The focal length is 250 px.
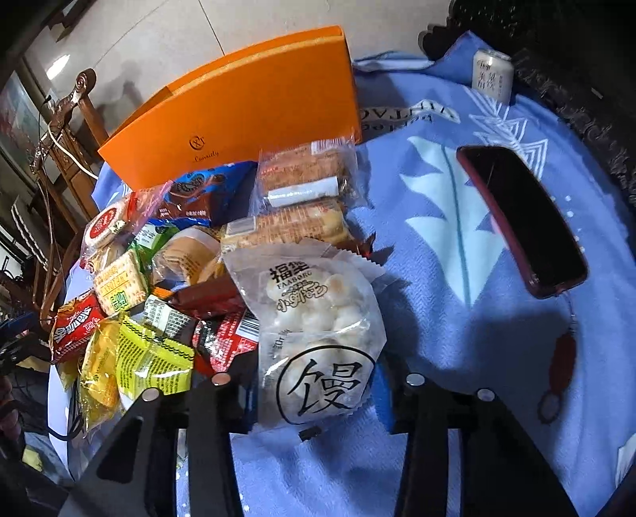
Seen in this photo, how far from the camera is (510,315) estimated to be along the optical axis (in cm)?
12.2

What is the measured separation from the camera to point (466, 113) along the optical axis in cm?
22.9

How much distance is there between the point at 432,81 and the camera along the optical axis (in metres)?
0.248

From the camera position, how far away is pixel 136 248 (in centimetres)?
18.9

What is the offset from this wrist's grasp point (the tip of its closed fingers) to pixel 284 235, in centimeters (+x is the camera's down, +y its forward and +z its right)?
(-5.8, 2.1, -2.3)

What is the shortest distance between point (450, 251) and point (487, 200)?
0.224 feet

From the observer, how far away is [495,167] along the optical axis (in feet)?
0.560

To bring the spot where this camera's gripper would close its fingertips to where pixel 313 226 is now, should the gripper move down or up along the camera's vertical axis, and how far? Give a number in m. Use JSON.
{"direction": "up", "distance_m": 0.064}

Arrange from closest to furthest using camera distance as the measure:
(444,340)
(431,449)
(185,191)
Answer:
(431,449)
(444,340)
(185,191)

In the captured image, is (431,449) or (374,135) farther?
(374,135)

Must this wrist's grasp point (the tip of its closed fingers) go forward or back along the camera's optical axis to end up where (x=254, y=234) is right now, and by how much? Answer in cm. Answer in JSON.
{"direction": "forward", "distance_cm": 2.4}

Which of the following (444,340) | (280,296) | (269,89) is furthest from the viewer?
(269,89)

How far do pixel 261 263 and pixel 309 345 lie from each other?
0.124 feet

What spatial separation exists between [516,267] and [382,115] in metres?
0.231

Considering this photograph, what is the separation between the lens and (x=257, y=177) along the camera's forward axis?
0.207 metres

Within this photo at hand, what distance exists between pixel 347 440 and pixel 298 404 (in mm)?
53

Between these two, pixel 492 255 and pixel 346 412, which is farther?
pixel 492 255

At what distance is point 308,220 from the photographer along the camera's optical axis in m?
0.156

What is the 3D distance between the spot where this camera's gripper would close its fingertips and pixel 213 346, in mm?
66

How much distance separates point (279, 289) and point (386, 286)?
0.077 m

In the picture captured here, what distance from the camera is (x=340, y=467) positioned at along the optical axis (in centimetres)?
10.4

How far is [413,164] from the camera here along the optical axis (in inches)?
7.52

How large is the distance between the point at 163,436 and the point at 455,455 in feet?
0.459

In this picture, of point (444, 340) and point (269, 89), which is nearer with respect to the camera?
point (444, 340)

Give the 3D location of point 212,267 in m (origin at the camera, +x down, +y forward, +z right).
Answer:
(-0.002, 0.163, -0.076)

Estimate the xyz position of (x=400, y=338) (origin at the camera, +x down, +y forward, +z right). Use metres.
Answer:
(0.039, 0.132, 0.046)

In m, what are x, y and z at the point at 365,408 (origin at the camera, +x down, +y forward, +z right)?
(0.076, 0.119, 0.025)
